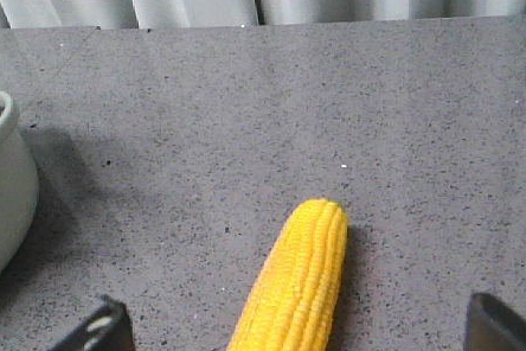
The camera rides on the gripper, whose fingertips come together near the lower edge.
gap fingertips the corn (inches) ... 7.6
